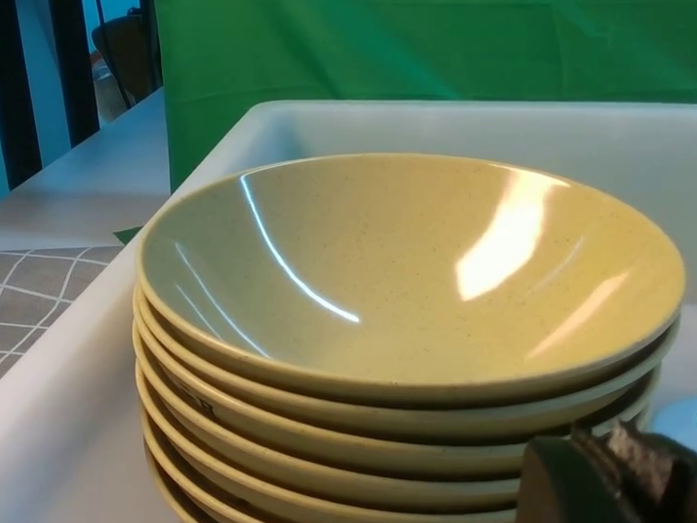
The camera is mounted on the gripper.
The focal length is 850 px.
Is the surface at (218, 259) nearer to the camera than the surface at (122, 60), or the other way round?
The surface at (218, 259)

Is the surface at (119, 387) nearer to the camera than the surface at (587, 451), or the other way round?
The surface at (587, 451)

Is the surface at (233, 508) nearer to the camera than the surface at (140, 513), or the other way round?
The surface at (233, 508)

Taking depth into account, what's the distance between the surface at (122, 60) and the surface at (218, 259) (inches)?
94.5in

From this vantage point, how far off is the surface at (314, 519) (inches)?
11.7in

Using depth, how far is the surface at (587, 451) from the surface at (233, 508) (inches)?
8.9in

